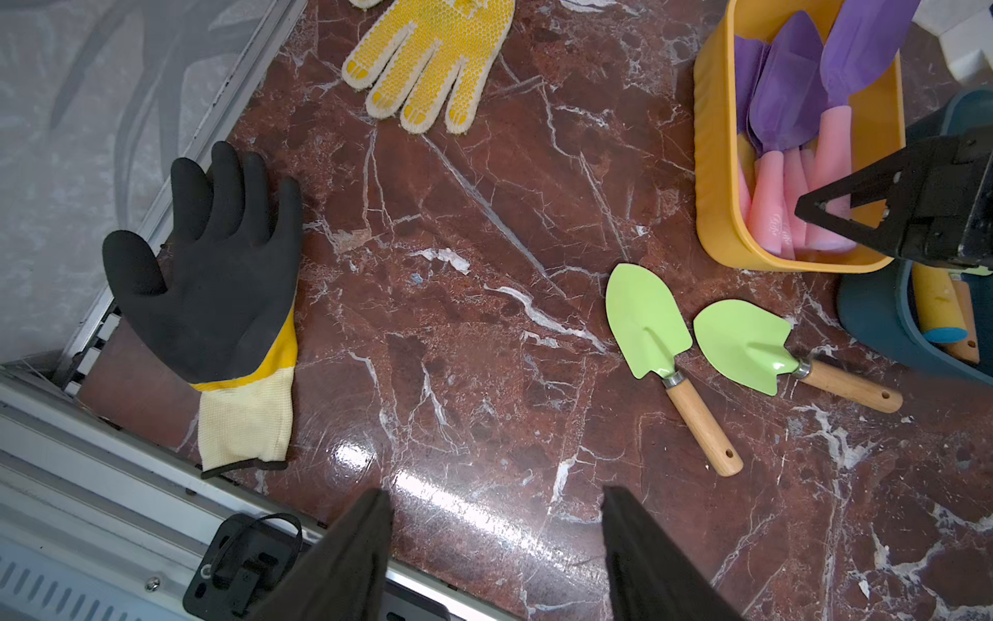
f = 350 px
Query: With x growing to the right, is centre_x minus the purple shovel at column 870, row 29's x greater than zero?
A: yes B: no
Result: B: no
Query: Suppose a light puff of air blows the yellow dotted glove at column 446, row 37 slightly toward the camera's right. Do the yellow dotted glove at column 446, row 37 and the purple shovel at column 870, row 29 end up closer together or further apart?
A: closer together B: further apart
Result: A: closer together
